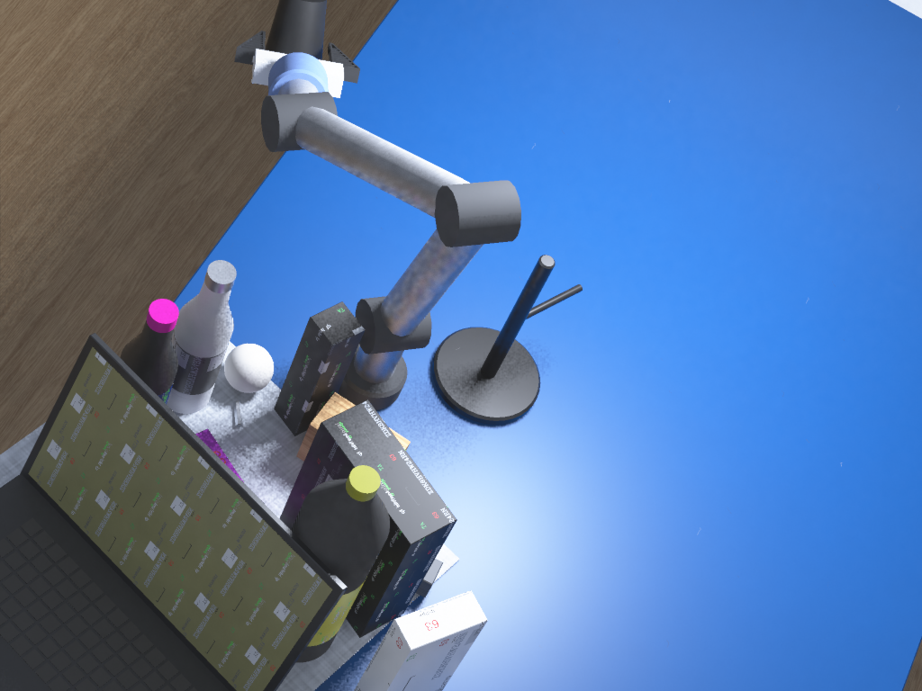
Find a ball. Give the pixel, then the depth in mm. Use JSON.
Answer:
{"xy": [248, 368], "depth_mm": 2310}

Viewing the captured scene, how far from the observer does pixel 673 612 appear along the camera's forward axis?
2.352m

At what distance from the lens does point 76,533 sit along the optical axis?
2.185m

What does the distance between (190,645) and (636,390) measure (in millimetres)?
656

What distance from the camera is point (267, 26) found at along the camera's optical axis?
3.820m

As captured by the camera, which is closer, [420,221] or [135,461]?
[135,461]

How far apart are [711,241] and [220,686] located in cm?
91.4

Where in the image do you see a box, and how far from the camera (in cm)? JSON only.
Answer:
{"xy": [318, 366], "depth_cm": 223.1}

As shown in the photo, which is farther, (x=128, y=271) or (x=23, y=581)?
(x=128, y=271)

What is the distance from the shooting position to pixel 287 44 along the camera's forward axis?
2.478 m

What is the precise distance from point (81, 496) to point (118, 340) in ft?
4.012

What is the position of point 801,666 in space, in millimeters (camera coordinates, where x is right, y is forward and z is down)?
(382, 2360, 360)

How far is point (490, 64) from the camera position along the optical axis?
2.736 m

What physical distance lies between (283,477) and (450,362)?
0.849 feet

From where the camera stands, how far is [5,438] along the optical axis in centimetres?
321.0

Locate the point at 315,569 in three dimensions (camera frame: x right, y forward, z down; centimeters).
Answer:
(-13.8, 200.3, 21.3)

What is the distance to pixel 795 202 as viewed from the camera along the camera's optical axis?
9.027 ft

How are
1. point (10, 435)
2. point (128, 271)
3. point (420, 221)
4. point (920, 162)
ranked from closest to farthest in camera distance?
1. point (420, 221)
2. point (920, 162)
3. point (10, 435)
4. point (128, 271)

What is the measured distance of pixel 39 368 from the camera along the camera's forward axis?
10.808 feet
